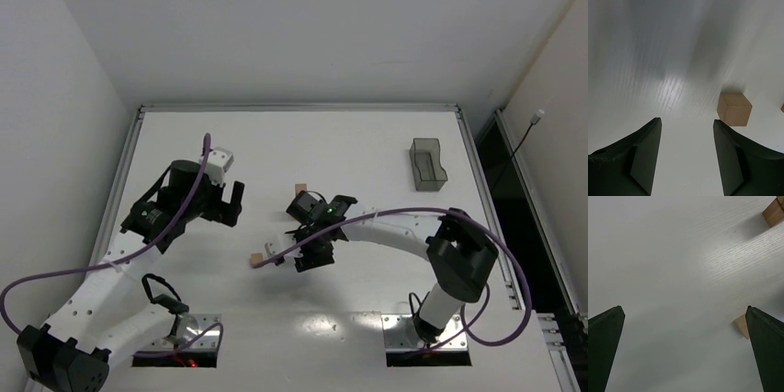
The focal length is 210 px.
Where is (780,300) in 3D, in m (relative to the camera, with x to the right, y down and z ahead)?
(0.158, 0.012, 0.338)

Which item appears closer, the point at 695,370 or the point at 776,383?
the point at 776,383

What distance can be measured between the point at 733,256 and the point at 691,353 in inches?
6.92

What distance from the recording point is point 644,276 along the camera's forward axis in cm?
34.4

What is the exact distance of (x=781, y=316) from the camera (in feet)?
1.111

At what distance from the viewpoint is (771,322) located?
0.106 m

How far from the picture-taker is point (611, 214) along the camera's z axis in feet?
1.124

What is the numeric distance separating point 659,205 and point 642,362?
26.5 centimetres

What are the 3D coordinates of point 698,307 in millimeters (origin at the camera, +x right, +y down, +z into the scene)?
(22, 23, 342)

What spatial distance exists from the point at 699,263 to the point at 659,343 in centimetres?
14.8

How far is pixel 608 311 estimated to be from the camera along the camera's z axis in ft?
0.431

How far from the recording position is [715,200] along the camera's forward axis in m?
0.337

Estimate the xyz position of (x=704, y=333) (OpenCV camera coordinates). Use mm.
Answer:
(31, 65, 343)

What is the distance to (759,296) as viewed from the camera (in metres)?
0.339

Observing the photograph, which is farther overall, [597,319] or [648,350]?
[648,350]

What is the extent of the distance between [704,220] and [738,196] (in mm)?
71

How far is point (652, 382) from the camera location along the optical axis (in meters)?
0.348

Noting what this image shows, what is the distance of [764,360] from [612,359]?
3.60 inches

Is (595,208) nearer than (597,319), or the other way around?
(597,319)

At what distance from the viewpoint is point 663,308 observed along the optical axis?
0.344 meters

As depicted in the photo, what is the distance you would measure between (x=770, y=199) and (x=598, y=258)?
12.04 inches
